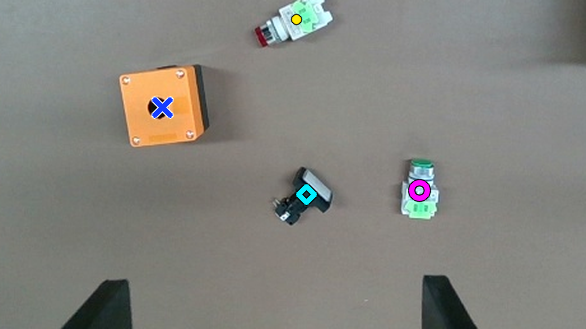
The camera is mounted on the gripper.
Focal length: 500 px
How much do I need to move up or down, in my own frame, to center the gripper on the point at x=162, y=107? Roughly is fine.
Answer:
up by 2 centimetres
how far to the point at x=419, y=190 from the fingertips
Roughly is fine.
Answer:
42 centimetres
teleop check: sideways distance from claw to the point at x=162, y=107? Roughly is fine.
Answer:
left by 15 centimetres
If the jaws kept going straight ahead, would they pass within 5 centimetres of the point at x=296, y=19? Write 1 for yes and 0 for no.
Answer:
0
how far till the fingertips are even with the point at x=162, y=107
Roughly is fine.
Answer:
36 centimetres
